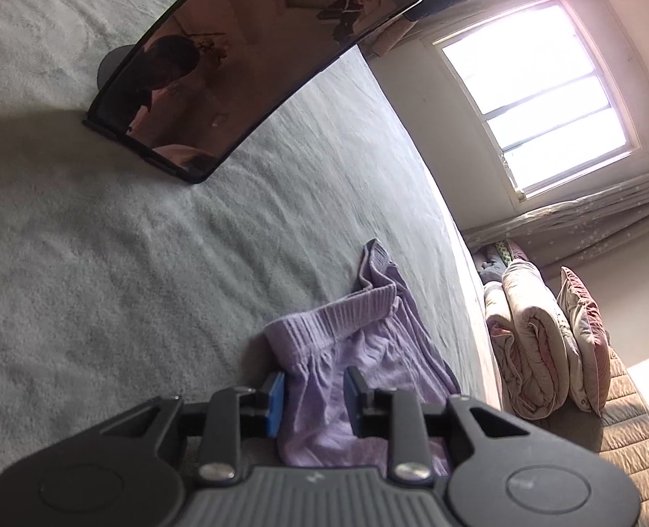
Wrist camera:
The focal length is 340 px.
I want to know how far the surface at <203, 190> is from the camera. 16.4 centimeters
Is the surface at <377, 130> set back farther from the camera than the surface at <497, 289>? Return a boolean. false
Please report the distance between the lens and the surface at <477, 192>. 230.3 centimeters
How far is the surface at <477, 192> to the surface at <203, 190>? 251.2 centimeters
